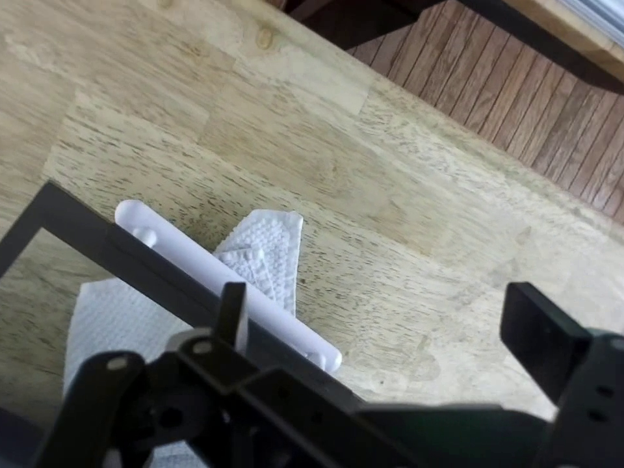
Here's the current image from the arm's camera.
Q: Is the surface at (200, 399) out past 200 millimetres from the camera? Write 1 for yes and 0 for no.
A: 0
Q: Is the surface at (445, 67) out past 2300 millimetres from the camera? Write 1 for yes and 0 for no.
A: 0
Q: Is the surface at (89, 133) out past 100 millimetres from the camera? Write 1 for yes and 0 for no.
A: 1
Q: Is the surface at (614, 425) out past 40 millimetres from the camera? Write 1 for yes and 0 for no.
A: 1
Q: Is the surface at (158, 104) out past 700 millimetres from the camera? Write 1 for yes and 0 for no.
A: 0
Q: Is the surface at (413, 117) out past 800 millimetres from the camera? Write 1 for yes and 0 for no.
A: 0
